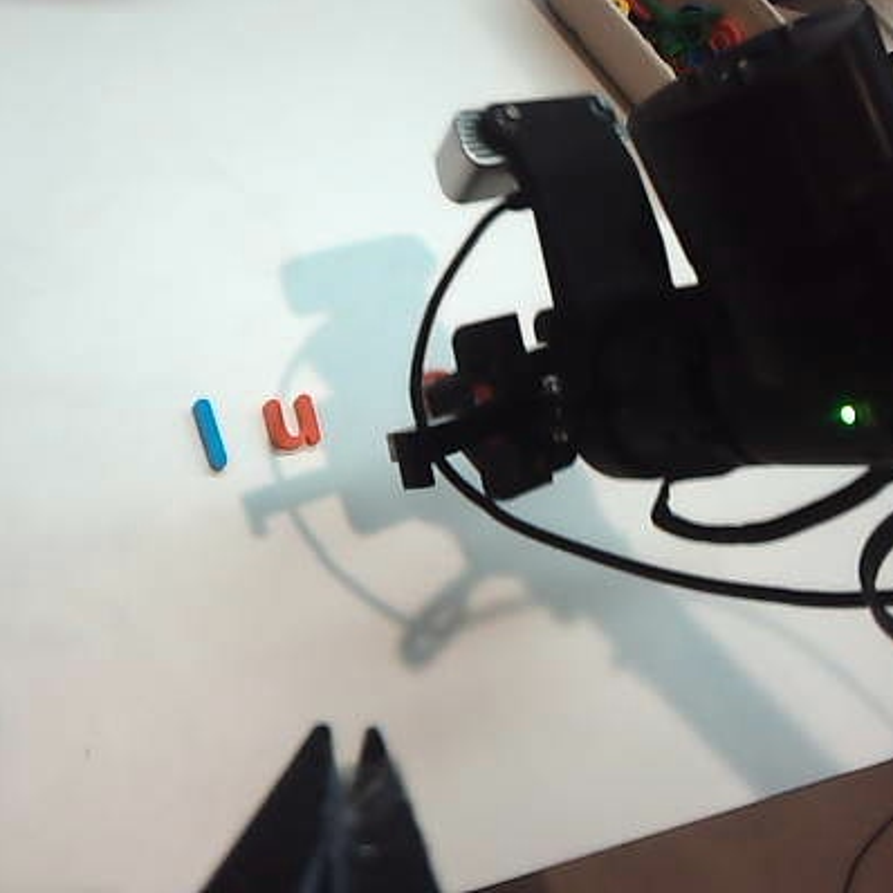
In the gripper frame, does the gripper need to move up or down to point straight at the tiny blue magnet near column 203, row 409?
Go down.
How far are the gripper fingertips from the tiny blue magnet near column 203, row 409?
It measures 14.1 inches.
